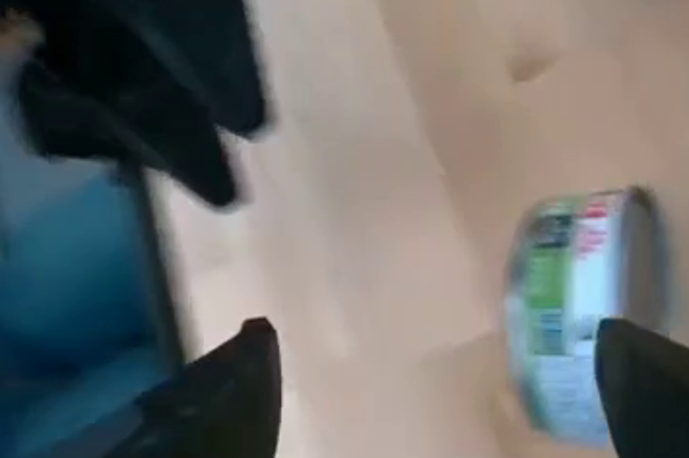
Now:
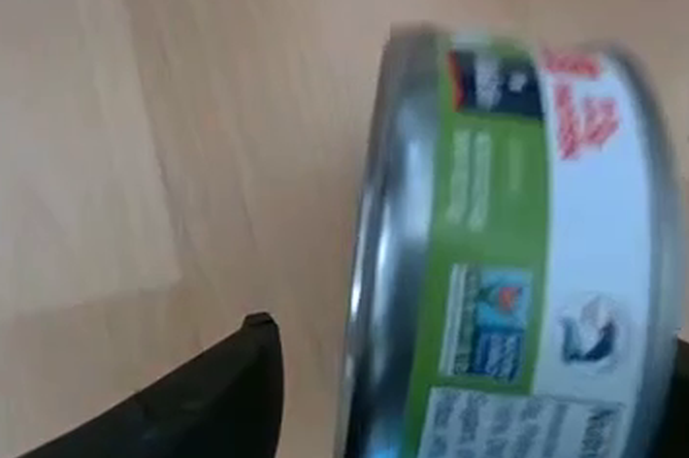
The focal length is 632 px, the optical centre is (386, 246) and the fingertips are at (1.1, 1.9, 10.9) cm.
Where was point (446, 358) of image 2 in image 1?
[537, 344]
